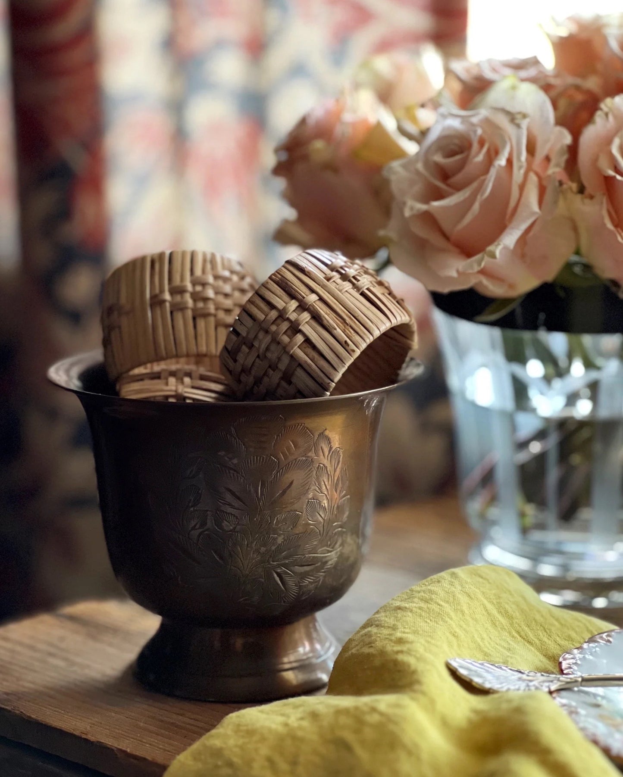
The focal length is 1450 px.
### what depth is the brass planter pedestal foot at (236, 662) at
(in millimetres)
471

### I'd like the real length of the brass planter rim at (93, 357), please. (in millimetres)
122

### What's the grasp width for the pink rose at (484, 197)? (in millimetres)
65

### Before I go further, how long is the vintage brass planter at (232, 529)? (in millimetres)
122

### The brass planter pedestal foot at (236, 662): how long? (in millimetres)
64

### I'd like to know the distance between the brass planter rim at (93, 357) and the vintage brass planter at (232, 529). (in millimetres)
99

